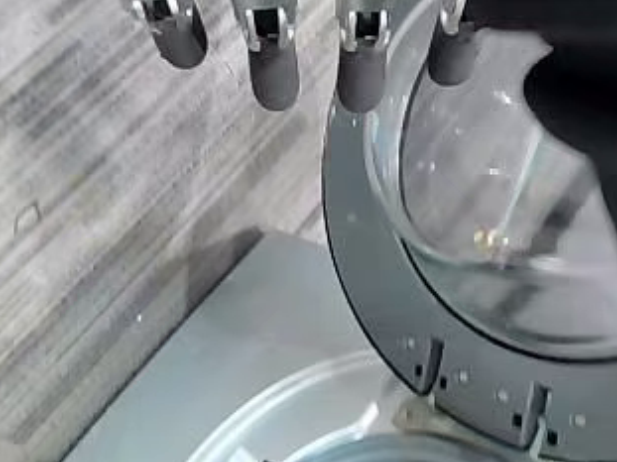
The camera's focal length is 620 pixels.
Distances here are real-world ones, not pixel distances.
Give me the direct distance from the spot at (233, 373) to the spot at (262, 44). Round it.
Answer:
49 centimetres
How much is the distance from the spot at (504, 4) to the spot at (487, 353)? Round it.
Answer:
42 centimetres
Roughly how much farther back than the spot at (443, 334) is the spot at (233, 373)? Round it.
Answer:
13 centimetres
At what distance from the camera does the spot at (298, 161) appear? Round it.
Answer:
78 centimetres
If you measured from the camera, how much farther would the spot at (129, 50) be than the spot at (262, 44)? Round it.
Answer:
45 centimetres
Estimate the distance that separates the spot at (298, 161) and the spot at (129, 50). Round it.
Answer:
25 centimetres
Find the depth of the spot at (504, 4). Round it.
Answer:
6 centimetres
